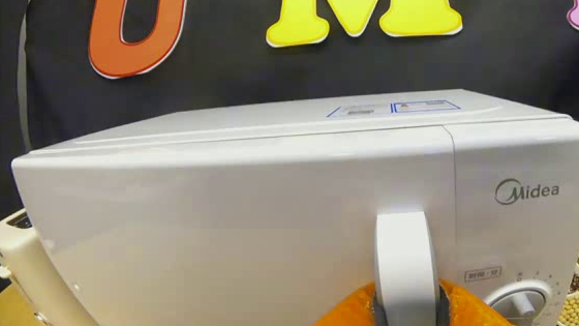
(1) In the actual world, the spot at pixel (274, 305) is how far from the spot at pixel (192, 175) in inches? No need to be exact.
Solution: 3 in
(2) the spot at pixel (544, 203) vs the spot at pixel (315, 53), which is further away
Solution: the spot at pixel (315, 53)
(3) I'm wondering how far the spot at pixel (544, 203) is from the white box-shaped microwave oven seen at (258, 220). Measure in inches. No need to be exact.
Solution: 5 in
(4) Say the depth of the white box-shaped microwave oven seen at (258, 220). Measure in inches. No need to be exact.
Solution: 6 in
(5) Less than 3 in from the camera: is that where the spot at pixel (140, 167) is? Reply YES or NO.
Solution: NO
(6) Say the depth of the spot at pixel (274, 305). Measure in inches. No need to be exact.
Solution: 6 in
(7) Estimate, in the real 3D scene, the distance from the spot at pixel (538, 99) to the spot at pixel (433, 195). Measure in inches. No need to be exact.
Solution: 19 in
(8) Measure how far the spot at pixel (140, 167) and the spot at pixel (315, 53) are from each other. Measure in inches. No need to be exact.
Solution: 17 in
